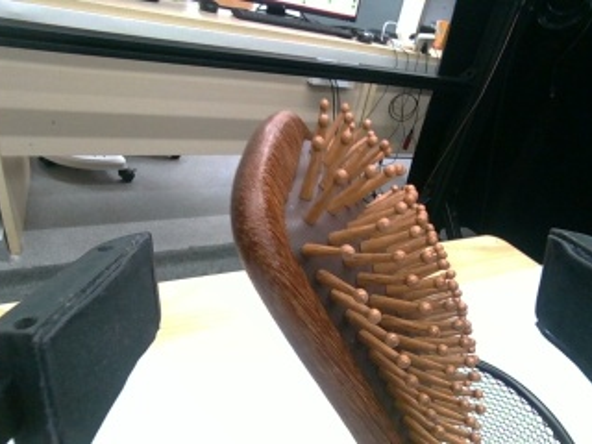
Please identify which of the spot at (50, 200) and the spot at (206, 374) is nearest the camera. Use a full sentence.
Between the spot at (50, 200) and the spot at (206, 374), the one closer to the camera is the spot at (206, 374).
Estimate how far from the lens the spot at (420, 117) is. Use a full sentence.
The spot at (420, 117) has a depth from the camera of 1.63 meters.
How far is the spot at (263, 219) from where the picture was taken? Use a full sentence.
The depth of the spot at (263, 219) is 0.08 meters.
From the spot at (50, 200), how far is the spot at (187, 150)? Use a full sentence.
The actual distance between the spot at (50, 200) and the spot at (187, 150) is close to 0.62 meters.
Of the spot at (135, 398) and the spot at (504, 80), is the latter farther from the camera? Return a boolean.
True
